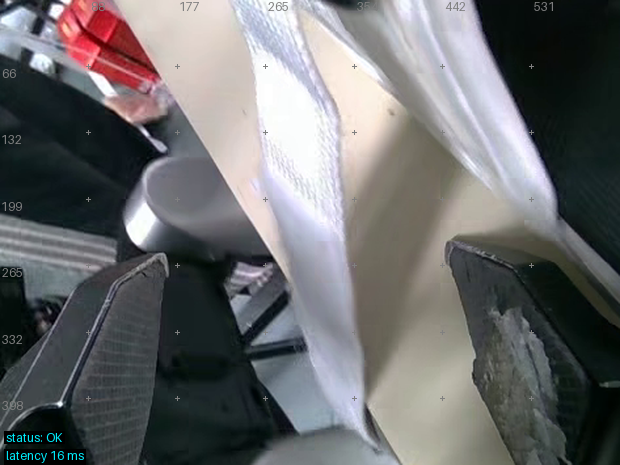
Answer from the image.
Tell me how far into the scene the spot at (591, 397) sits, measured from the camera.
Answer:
approximately 2.5 inches
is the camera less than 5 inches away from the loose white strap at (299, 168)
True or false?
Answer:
true
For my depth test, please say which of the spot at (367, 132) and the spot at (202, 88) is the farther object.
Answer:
the spot at (202, 88)
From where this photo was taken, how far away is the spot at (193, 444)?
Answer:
approximately 10.7 inches
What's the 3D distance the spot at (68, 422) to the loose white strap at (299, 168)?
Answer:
approximately 2.2 inches
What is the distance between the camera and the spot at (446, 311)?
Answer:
approximately 4.1 inches
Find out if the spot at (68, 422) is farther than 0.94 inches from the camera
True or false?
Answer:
true
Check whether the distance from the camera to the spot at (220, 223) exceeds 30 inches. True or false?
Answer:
false
